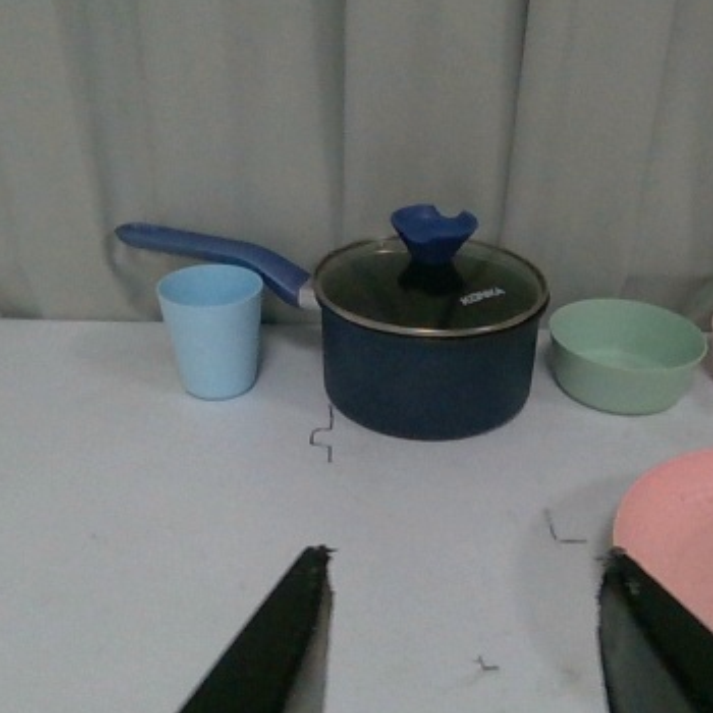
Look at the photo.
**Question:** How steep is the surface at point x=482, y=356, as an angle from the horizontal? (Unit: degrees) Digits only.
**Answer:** 82

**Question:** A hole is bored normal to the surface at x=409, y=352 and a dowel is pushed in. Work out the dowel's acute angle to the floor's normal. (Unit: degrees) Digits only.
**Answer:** 83

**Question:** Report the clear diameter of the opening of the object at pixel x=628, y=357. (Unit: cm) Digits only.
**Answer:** 11.6

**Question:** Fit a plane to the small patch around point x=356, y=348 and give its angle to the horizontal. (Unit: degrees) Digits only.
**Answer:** 81

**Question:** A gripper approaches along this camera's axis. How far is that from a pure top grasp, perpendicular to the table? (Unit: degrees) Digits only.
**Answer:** 62

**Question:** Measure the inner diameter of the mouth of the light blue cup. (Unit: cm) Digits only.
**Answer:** 6.8

